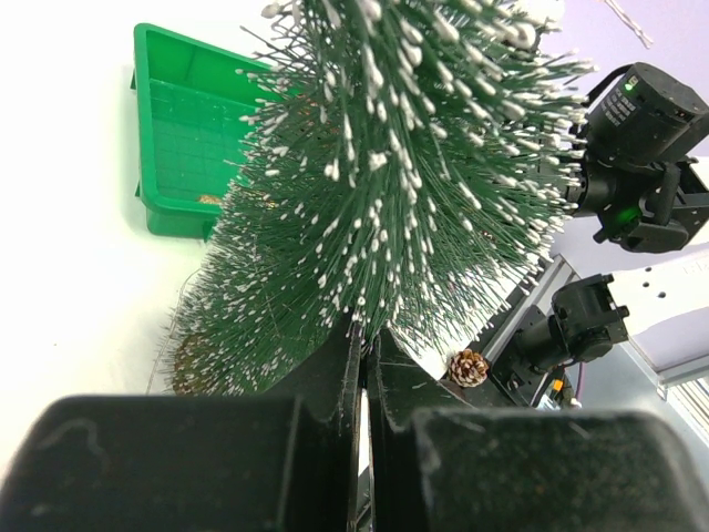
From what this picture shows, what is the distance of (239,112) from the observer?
556 mm

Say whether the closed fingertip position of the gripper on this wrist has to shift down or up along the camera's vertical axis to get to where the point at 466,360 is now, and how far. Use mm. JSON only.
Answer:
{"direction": "down", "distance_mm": 93}

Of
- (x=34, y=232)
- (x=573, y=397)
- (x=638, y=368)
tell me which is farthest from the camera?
(x=638, y=368)

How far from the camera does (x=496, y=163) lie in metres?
0.108

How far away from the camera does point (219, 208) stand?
1.259ft

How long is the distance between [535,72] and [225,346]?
0.145 m

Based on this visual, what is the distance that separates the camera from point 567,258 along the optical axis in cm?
85.1

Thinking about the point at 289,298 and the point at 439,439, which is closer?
the point at 439,439

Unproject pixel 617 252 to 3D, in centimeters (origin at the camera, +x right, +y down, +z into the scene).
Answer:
(47.3, -2.7, 78.8)

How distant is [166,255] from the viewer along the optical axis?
0.401 metres

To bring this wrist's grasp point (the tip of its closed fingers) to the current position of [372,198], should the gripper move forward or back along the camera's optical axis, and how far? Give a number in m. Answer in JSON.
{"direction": "back", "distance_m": 0.045}

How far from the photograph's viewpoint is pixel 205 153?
1.600 ft

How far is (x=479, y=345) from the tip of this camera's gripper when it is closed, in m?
0.468

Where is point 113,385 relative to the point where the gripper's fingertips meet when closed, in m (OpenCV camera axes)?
(-0.187, 0.070, 0.173)

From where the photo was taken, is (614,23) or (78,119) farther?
(614,23)

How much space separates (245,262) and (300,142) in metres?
0.055

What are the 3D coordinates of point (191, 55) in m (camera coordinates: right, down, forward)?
(-0.193, -0.241, 0.490)

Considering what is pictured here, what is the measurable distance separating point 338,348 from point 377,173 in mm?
43

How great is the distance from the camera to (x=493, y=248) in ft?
0.396

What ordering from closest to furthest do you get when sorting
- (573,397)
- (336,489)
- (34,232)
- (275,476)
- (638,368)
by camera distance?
(275,476) < (336,489) < (34,232) < (573,397) < (638,368)

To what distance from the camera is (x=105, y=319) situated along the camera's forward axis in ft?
1.125

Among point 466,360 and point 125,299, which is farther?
point 466,360

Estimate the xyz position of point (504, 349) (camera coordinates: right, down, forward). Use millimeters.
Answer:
(198, 113, 591)

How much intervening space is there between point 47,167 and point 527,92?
1.397 feet

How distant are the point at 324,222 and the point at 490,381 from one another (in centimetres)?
48.3

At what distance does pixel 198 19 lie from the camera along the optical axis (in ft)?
2.013

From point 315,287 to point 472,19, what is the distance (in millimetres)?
83
